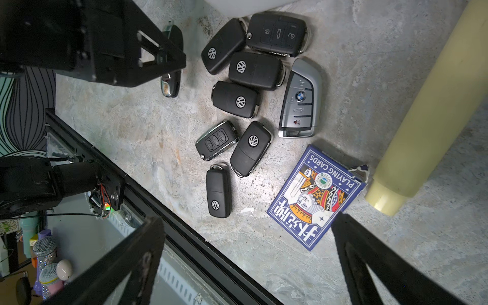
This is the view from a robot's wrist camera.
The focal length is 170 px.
In the left-right direction, the black car key at pixel (256, 139) is displaced from the claw by 0.4 inches to the right.
The black car key at pixel (256, 139) lies ahead of the gripper tips, along the gripper axis, by 4.9 inches.
Ignoring sideways offset, the grey key at pixel (292, 122) is ahead of the fingertips along the gripper's axis by 4.6 inches.
